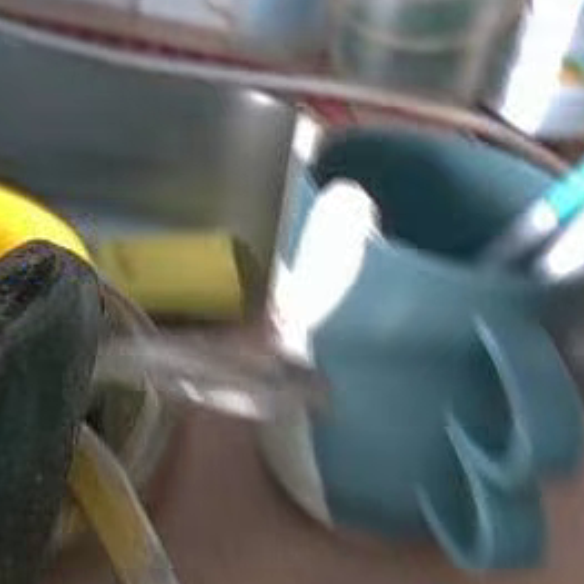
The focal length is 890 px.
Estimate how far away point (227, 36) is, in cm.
64.7
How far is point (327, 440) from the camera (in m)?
0.221
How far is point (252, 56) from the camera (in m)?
0.616
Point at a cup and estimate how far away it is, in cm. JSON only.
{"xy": [440, 427], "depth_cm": 20.9}
